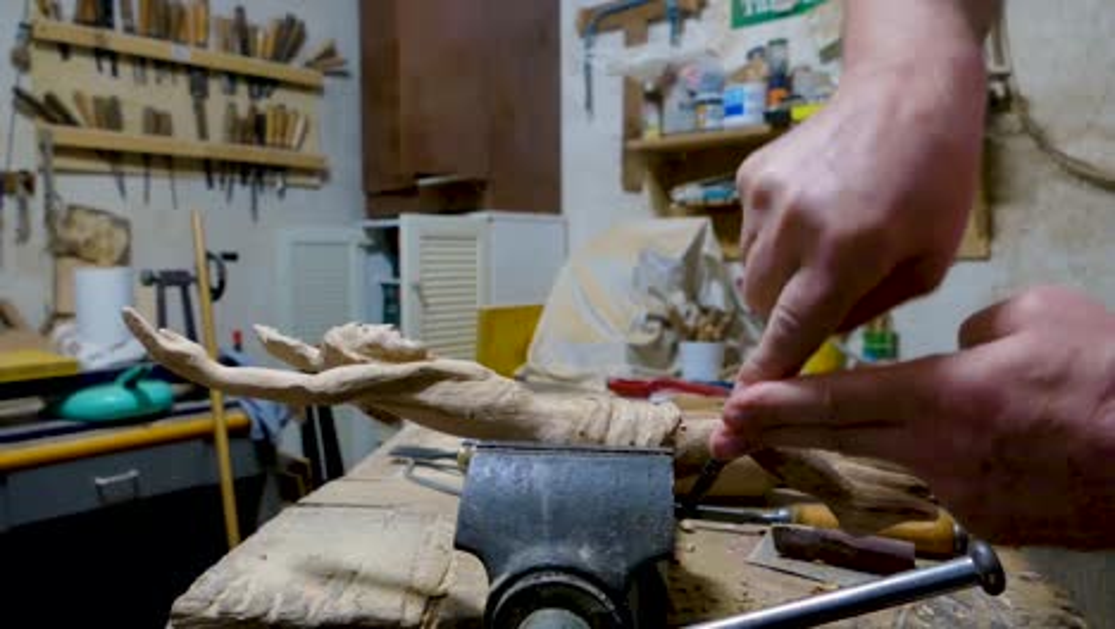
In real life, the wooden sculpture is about fifty-four centimetres long.
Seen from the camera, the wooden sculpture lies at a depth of fifty-five centimetres.
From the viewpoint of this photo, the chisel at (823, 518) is sixty-two centimetres away.
